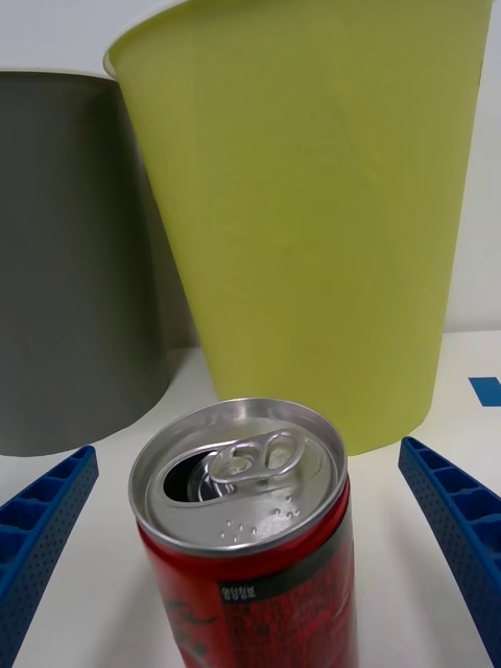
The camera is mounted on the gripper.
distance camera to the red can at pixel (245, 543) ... 7.6 cm
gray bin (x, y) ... (73, 261)
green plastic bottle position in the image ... not in frame
